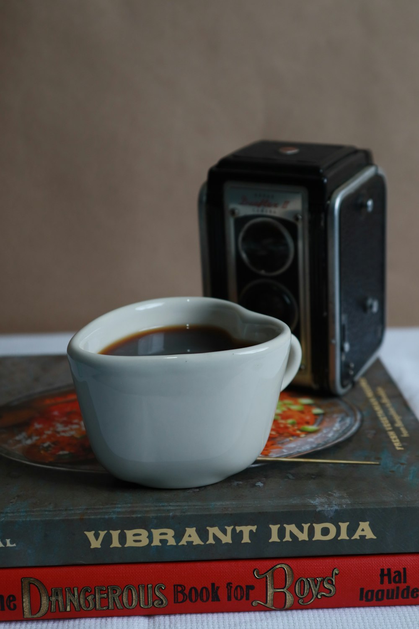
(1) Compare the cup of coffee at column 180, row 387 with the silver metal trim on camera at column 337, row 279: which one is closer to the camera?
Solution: the cup of coffee
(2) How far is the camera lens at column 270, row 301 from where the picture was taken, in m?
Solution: 0.60 metres
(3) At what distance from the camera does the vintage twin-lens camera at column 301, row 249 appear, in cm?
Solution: 58 centimetres
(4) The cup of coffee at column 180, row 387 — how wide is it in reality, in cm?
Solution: 10 centimetres
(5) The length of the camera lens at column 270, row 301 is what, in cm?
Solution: 3 centimetres
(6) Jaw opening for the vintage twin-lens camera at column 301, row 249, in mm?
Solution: 101 millimetres
